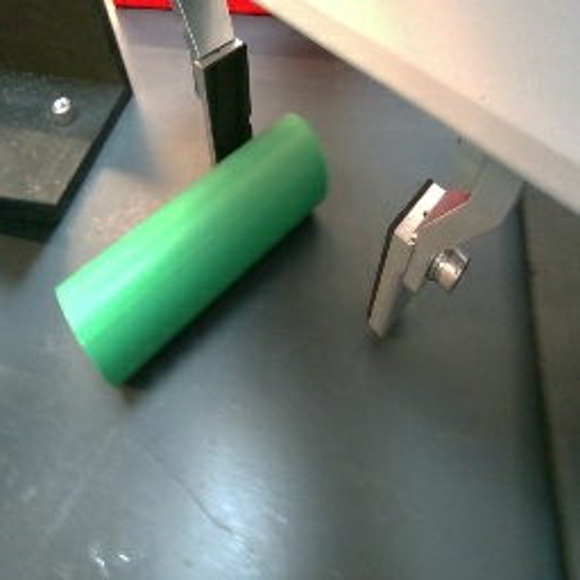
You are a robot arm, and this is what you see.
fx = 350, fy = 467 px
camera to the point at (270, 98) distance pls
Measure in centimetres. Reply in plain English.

Looking through the camera, the point at (270, 98) is about 20.1 centimetres away.

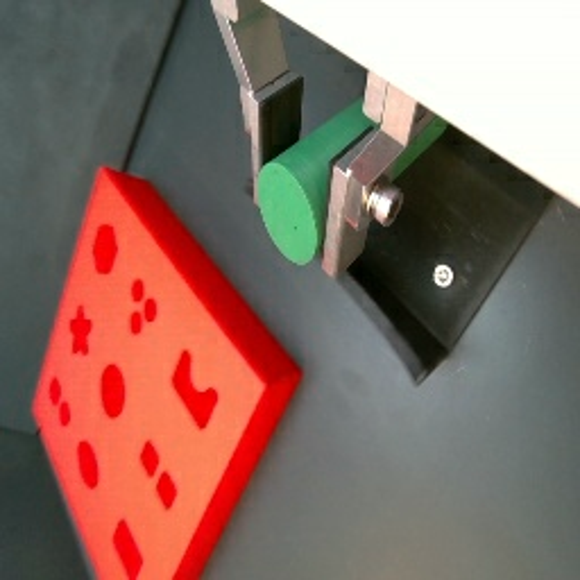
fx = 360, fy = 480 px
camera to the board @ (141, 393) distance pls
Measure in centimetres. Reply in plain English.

Looking through the camera, the board @ (141, 393) is about 28.9 centimetres away.

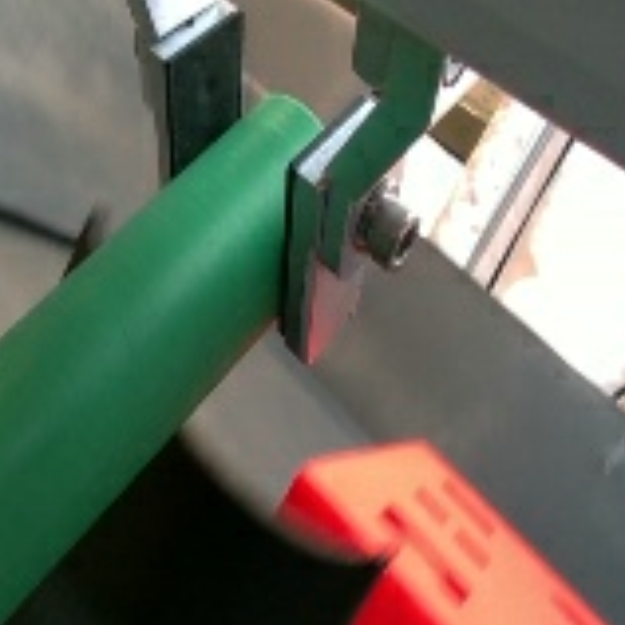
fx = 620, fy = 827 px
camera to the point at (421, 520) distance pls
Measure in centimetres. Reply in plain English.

Looking through the camera, the point at (421, 520) is about 29.5 centimetres away.

